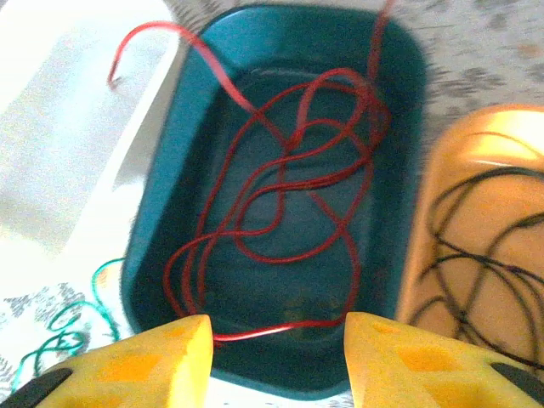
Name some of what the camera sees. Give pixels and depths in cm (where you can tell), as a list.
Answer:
- black cable (474, 257)
- orange tray (433, 187)
- red cable (293, 140)
- bin (404, 170): 20.2 cm

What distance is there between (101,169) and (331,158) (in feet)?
0.66

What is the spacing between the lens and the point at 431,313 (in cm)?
23.0

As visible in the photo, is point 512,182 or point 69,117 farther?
point 69,117

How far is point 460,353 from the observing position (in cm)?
6.7

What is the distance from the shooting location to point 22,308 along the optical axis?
0.28 metres

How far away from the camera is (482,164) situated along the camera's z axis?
243 millimetres

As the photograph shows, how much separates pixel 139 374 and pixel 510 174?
0.888 ft

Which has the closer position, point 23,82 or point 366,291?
point 366,291

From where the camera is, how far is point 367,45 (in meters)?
0.24

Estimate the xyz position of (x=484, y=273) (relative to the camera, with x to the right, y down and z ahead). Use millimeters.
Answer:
(147, 49, 230)

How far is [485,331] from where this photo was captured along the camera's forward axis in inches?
8.76

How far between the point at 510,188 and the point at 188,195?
0.24 m

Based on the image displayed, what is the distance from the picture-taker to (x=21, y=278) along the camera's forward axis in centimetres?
22.0

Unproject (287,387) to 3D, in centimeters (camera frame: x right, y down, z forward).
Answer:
(0.7, 9.9, 17.8)

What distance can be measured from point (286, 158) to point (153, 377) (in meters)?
0.22

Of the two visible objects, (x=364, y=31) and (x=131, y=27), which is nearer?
(x=364, y=31)

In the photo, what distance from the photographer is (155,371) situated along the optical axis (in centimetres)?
6.4
